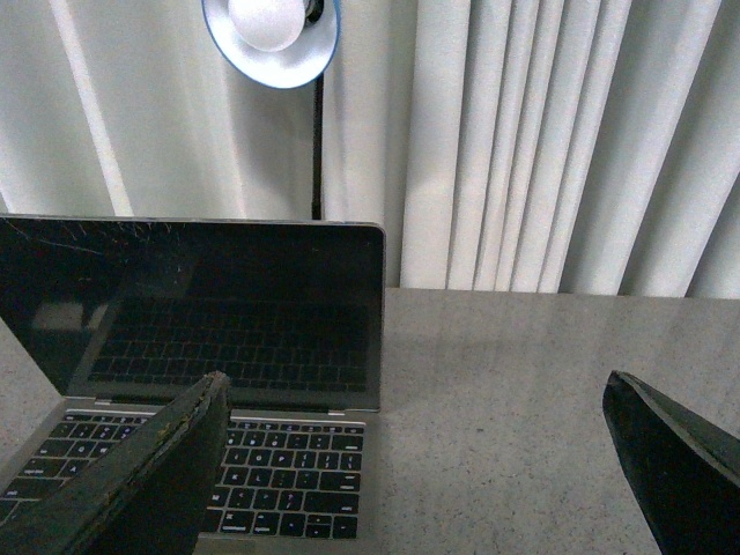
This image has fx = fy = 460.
So is the blue-rimmed shade located at (281,69) further from the camera than 25 cm, would you say?
Yes.
Give the depth of the point at (67,79) relative to the camera. Use centimetres. Leave out the unit.
56.1
What's the z-distance of the point at (371,21) from the camera? Use centimetres. Leave out the unit.
47.6
Less than 60 cm between the lens and the point at (582,27)?
Yes.
How much distance separates the camera from the point at (464,404)? Use centimetres. Leave out the unit.
45.2
What's the distance from my viewpoint to the point at (585,198)? Use centimetres. Leave out the unit.
59.6
What's nearer the camera in this picture, the point at (428,305) or the point at (430,374)?
point at (430,374)
